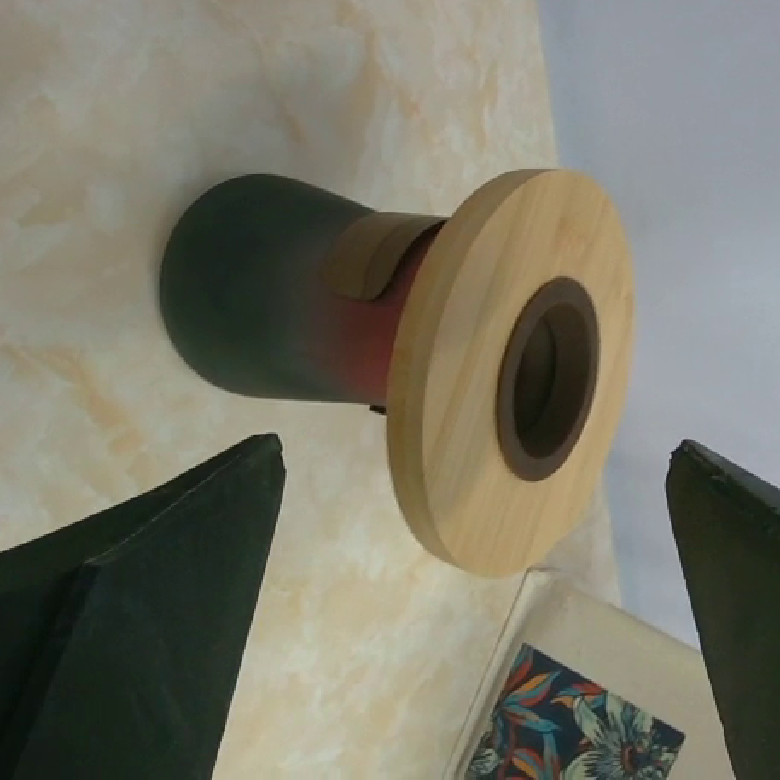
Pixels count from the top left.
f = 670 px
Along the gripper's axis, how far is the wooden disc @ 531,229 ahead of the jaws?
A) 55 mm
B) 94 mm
A)

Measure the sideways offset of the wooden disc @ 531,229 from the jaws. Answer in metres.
right 0.015 m

